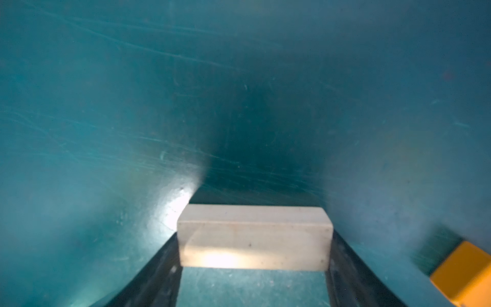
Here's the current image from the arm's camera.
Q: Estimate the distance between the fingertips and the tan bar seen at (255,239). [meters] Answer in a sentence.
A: The straight-line distance between the gripper tips and the tan bar seen at (255,239) is 0.015 meters.
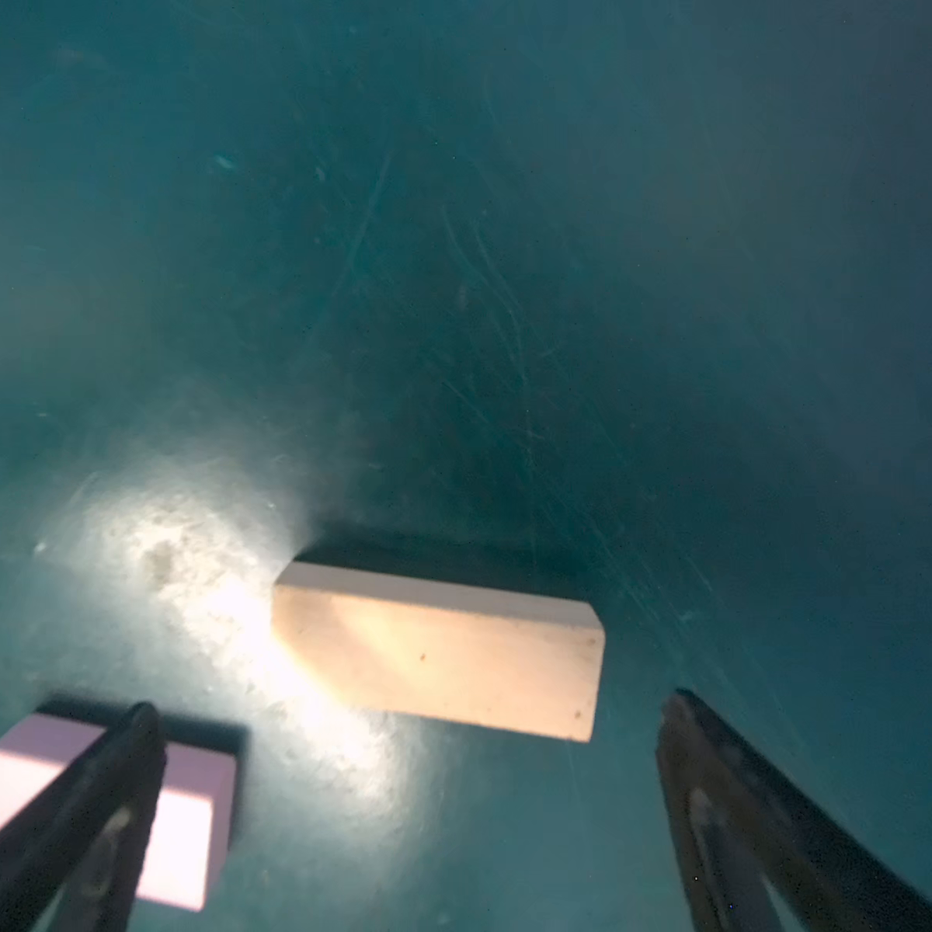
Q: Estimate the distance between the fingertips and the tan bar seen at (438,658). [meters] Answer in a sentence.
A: The straight-line distance between the gripper tips and the tan bar seen at (438,658) is 0.025 meters.
